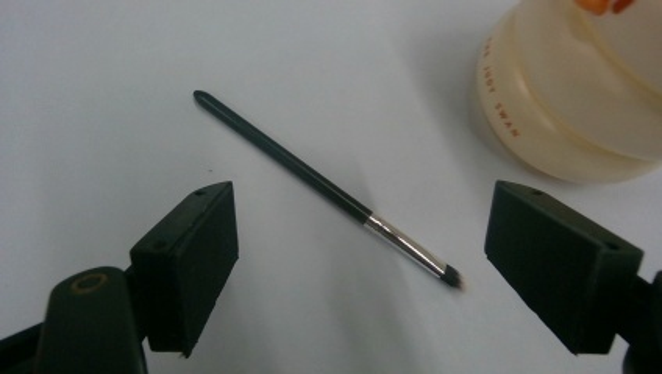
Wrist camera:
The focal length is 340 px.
Prompt: I need the actual distance from the spot at pixel (x=350, y=352) to the spot at pixel (x=339, y=265), not the on-screen one. Use a full sentence.
Response: The Euclidean distance from the spot at pixel (x=350, y=352) to the spot at pixel (x=339, y=265) measures 1.4 inches.

Prompt: Point to the thin makeup brush, then give the depth in inches. Write null for anything that's not in the picture.
Response: (x=328, y=190), 6.2 inches

Prompt: From this vantage point, how far off is the cream cup? Use a full sentence. Write null for anything that's not in the picture.
Response: The estimated depth of the cream cup from the camera is 4.9 inches.

